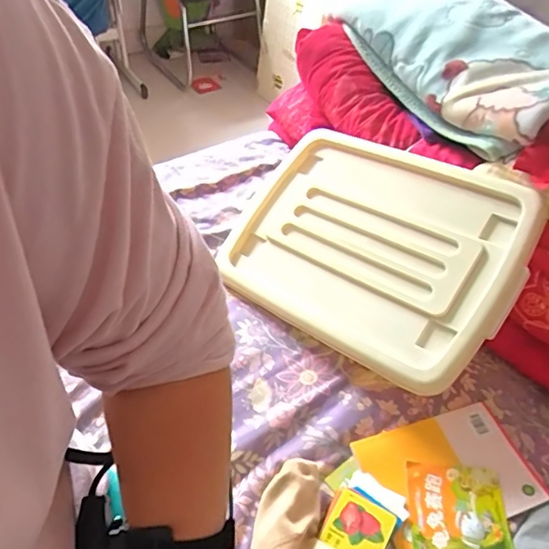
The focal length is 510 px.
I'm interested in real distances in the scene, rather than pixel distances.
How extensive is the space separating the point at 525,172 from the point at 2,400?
82.9 centimetres

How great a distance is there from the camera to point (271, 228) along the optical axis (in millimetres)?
964

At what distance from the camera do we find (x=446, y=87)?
36.02 inches

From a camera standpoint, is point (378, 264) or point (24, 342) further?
point (378, 264)

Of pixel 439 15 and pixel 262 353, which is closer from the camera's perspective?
pixel 262 353

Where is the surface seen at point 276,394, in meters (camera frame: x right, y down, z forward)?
(0.003, 0.190, 0.798)

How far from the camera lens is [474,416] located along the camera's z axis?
791 mm

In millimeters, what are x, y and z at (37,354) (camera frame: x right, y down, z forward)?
(-101, 34, 217)

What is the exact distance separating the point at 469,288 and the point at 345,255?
20.7 centimetres

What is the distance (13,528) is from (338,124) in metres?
0.937

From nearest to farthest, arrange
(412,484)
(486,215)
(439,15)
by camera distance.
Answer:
(412,484)
(486,215)
(439,15)

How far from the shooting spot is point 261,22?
2151 mm

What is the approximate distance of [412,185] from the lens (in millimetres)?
904

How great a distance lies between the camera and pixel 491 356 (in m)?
0.867

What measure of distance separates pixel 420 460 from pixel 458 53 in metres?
0.734

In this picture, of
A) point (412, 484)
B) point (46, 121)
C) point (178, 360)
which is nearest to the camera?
point (46, 121)

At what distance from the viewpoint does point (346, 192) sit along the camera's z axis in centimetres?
93.7

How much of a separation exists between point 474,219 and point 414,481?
16.40 inches

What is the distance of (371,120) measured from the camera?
1034 mm

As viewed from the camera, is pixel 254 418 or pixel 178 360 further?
pixel 254 418

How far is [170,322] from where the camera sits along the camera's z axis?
0.288m

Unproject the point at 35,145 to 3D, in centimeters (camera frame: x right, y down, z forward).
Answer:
(-8.6, -4.6, 18.9)

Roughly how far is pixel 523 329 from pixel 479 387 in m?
0.117
